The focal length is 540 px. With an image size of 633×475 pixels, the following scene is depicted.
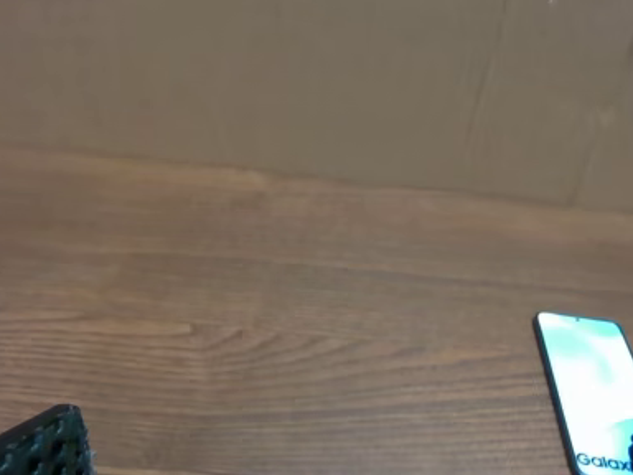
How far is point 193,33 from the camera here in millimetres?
552

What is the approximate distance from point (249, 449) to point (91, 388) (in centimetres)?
11.9

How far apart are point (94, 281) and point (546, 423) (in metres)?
0.37

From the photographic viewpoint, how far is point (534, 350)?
43.1 cm

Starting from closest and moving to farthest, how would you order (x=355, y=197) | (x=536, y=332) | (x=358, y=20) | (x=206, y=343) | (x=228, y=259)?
(x=206, y=343) < (x=536, y=332) < (x=228, y=259) < (x=358, y=20) < (x=355, y=197)

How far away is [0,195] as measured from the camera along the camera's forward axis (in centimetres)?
55.0

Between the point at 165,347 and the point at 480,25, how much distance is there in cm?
42.3

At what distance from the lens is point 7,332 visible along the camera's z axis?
40.8cm

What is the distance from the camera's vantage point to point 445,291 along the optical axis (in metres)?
0.48

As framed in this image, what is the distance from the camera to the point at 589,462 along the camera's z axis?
341mm

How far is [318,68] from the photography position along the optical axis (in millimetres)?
563

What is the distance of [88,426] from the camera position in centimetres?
34.9

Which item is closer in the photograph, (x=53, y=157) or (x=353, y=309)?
(x=353, y=309)

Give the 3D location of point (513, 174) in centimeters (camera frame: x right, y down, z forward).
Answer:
(23.3, -7.5, 61.9)

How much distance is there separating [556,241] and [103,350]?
454mm

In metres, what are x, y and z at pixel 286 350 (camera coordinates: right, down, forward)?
(-0.023, 0.087, 0.413)

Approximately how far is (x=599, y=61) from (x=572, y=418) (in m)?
0.38

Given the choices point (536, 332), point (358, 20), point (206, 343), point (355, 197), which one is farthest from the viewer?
point (355, 197)

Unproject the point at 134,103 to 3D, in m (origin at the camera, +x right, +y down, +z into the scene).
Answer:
(-0.197, -0.146, 0.597)

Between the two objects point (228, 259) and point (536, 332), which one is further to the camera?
point (228, 259)

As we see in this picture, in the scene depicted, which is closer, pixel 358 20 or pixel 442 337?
pixel 442 337

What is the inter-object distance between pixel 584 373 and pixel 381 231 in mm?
235

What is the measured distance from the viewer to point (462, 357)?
1.378 ft
